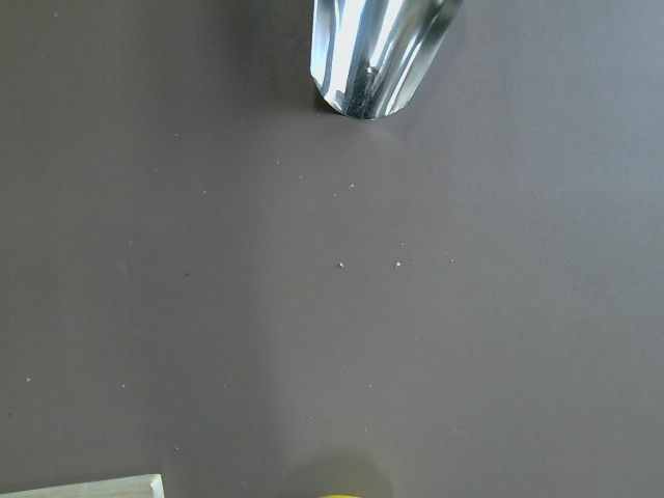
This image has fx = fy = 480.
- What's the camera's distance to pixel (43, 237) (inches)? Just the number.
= 12.9
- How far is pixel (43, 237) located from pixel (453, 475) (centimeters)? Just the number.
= 33.1
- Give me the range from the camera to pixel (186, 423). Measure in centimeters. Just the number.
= 33.3
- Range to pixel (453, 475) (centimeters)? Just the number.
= 33.9
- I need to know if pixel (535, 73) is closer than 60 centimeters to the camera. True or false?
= True.
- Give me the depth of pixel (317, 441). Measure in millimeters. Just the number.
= 336
